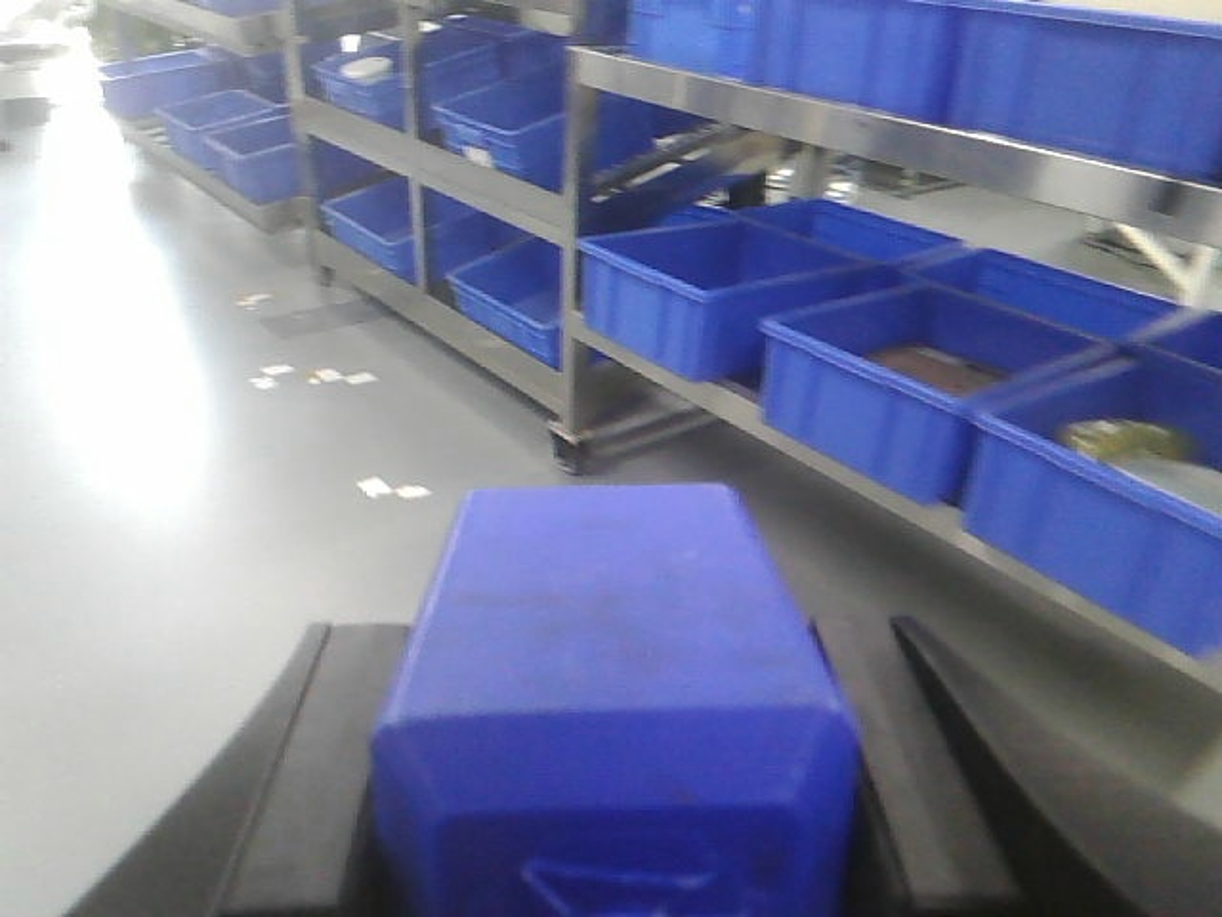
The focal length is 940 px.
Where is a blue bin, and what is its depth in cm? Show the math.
Location: (617, 734)
Edge pixels: (388, 701), (842, 701)
Size in the image = 842 - 388 = 454 px
Real size ≈ 4.0 cm
Depth = focal length · real size / size in the image = 940 · 4.0 / 454 = 8.3 cm
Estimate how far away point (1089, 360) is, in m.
1.433
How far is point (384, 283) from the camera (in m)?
2.602
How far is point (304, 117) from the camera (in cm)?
269.7
